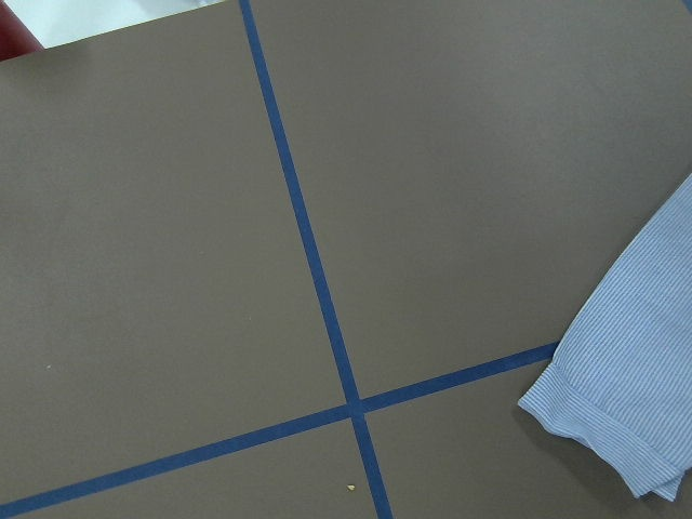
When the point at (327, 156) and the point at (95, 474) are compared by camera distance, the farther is the point at (327, 156).
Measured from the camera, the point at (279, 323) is 38.7 cm away.
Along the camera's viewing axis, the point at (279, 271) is 40.0 cm out.
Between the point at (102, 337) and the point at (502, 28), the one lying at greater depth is the point at (502, 28).
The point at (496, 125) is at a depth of 43.3 cm.
